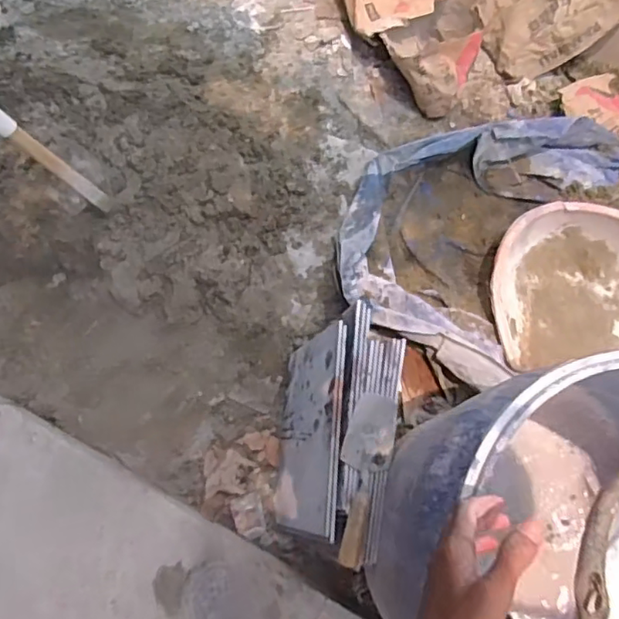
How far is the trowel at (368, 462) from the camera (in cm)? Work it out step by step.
Edges: (379, 394), (341, 565)
Physical span ≈ 31.2 cm
Span in the image = √((379 − 341)² + (565 − 394)²) = 175 px
Focal length ≈ 590 px
Distance from the camera = focal length × physical span / span in the image = 590 × 31.2 / 175 = 105.2 cm
